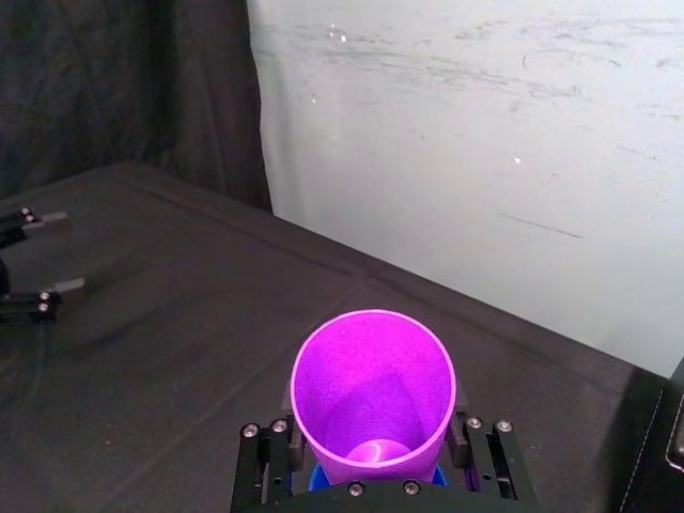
What's the range from the camera to the surface at [557, 336], in centimeters? No need to be exact. Format: JSON
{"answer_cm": 37}
Q: distance between the surface at [604, 457] and the surface at [509, 488], in centimeters? No need to be exact. Format: JSON
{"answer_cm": 19}
How much depth separates the surface at [509, 488] from the surface at [543, 493], in centimeters? No need to be exact. Format: JSON
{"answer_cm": 13}
Give the depth of the surface at [80, 98] relative to the camera. I need it in centimeters. No need to be exact. Format: JSON
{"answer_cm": 67}
Pick the nearer of the surface at [304, 47] and the surface at [157, 290]. Format: JSON
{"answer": "surface at [157, 290]"}
The surface at [604, 457] — depth, in centimeters? No need to be exact. Format: JSON
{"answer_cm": 28}
